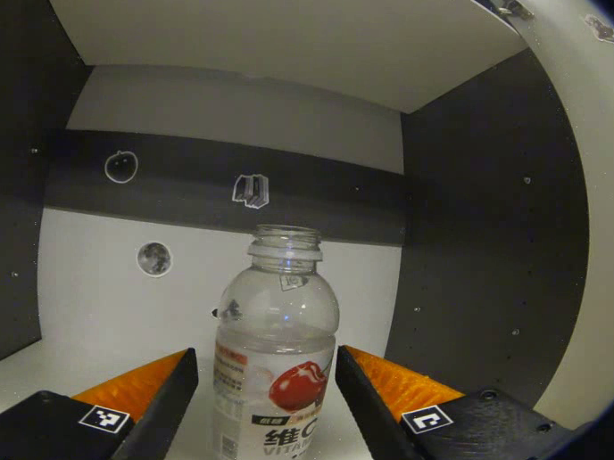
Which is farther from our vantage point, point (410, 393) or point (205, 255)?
point (205, 255)

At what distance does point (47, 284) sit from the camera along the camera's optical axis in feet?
0.72

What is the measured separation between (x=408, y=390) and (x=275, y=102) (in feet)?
1.11

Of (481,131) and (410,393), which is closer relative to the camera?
(410,393)

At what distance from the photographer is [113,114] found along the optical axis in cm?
25.2

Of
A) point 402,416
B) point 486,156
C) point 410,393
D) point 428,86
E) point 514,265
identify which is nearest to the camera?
point 402,416

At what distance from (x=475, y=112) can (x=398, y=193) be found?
156 mm

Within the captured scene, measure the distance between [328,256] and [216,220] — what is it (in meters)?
0.13

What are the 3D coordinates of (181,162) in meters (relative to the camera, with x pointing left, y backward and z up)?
(0.131, -0.278, 0.081)

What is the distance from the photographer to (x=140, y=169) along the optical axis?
0.864 feet

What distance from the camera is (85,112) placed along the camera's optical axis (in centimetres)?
24.0

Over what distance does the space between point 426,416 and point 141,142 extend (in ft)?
1.13

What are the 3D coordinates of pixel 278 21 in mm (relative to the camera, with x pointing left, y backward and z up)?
(20, -210, 231)

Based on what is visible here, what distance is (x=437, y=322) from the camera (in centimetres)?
28.6

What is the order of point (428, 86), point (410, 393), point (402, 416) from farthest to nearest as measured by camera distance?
point (428, 86) → point (410, 393) → point (402, 416)

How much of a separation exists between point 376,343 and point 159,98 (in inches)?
17.40

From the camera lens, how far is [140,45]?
0.22 m

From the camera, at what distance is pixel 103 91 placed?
0.809ft

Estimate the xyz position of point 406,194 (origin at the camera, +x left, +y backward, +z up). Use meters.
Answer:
(-0.132, -0.363, 0.052)

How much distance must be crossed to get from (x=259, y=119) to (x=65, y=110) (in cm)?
24.2

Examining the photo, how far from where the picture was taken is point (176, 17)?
0.614ft

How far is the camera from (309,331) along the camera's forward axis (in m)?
0.12
